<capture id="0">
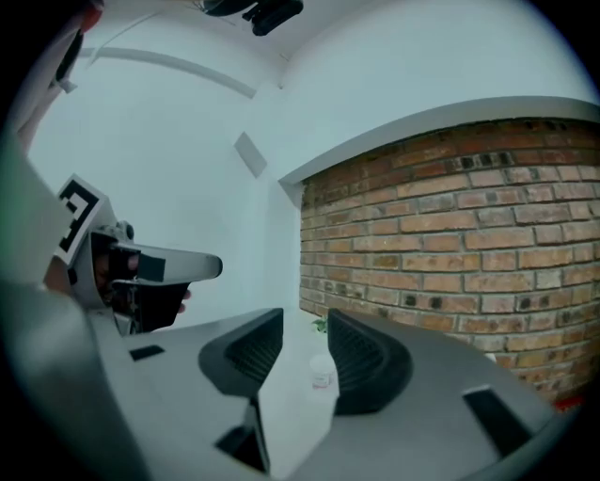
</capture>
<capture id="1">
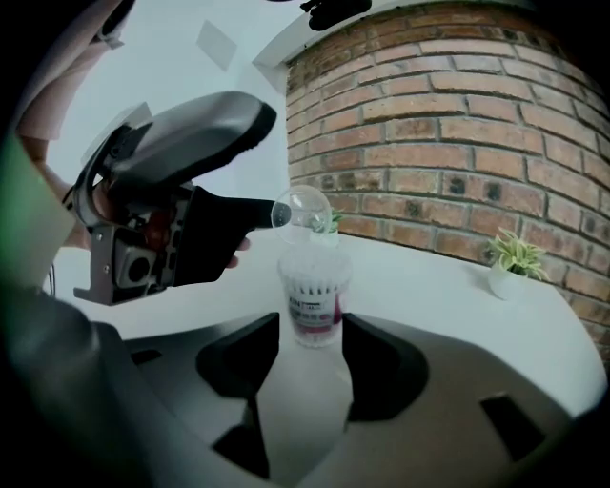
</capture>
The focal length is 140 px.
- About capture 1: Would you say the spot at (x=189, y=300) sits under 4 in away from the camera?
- No.
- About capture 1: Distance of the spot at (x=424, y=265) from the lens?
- 8.6 in.
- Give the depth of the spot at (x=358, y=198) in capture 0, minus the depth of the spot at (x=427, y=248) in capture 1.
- 10.1 in.
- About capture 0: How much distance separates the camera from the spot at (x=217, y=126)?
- 24.2 in.
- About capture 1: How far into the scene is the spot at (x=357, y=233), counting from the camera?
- 15.0 in.
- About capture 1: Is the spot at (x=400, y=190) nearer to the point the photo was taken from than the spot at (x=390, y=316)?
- No.
